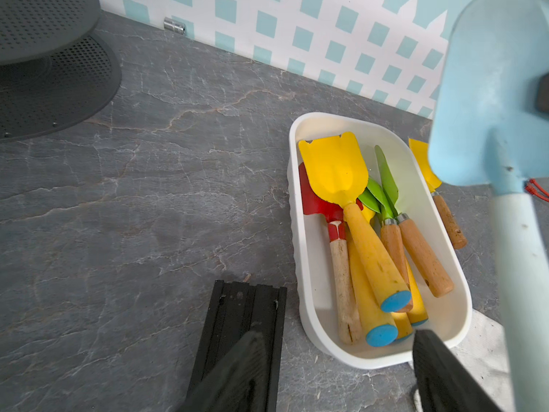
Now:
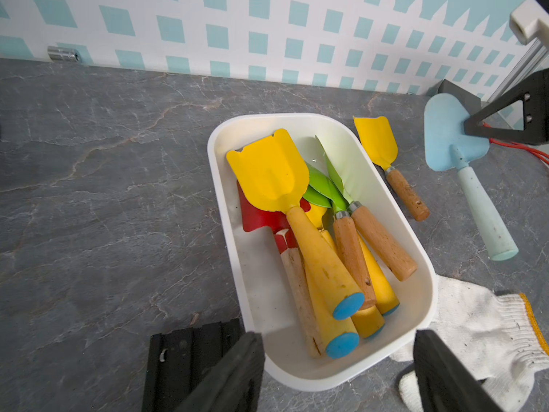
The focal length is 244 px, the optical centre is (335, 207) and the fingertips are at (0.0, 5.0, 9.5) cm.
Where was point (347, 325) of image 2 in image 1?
[390, 318]
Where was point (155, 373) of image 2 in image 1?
[215, 313]
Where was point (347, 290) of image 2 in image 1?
[399, 286]
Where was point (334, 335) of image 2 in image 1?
[378, 323]
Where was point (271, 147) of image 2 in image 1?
[337, 145]
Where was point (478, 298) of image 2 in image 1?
[500, 338]
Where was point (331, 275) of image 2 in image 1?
[385, 270]
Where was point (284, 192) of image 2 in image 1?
[342, 188]
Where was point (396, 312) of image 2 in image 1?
[423, 325]
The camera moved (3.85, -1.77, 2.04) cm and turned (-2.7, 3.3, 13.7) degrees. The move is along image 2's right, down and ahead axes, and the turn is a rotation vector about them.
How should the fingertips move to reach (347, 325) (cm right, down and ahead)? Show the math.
In image 1: (390, 318)
Lens distortion: small
With the camera's turn undone = (390, 318) rotated by (2.7, -3.3, -13.7) degrees = (397, 289)
Disparity in x = 397 - 347 = 50 px
Pixels from centre = 397 - 335 = 62 px
Depth = (focal length * move right - pixels from centre * move ahead) / disparity = (244 * 3.85 - 62 * 2.04) / 50 = (939.4 - 126.48) / 50 = 812.92 / 50 = 16.3 cm
Right of the camera: about 0.8 cm
Down from the camera: about 7.4 cm
Offset = (right, down, depth) - fingertips = (0.8, 7.4, 16.3) - (0.0, 5.0, 9.5) = (0.8, 2.4, 6.8) cm
Would the fingertips close on that exact spot? no
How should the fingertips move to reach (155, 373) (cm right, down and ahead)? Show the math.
In image 1: (215, 313)
Lens distortion: small
With the camera's turn undone = (215, 313) rotated by (2.7, -3.3, -13.7) degrees = (228, 329)
Disparity in x = 228 - 155 = 73 px
Pixels from centre = 228 - 335 = -107 px
Depth = (focal length * move right - pixels from centre * move ahead) / disparity = (244 * 3.85 - (-107) * 2.04) / 73 = (939.4 - (-218.28)) / 73 = 1157.68 / 73 = 15.9 cm
Right of the camera: about -11.7 cm
Down from the camera: about 10.1 cm
Offset = (right, down, depth) - fingertips = (-11.7, 10.1, 15.9) - (0.0, 5.0, 9.5) = (-11.7, 5.1, 6.4) cm
Would the fingertips close on that exact spot? no
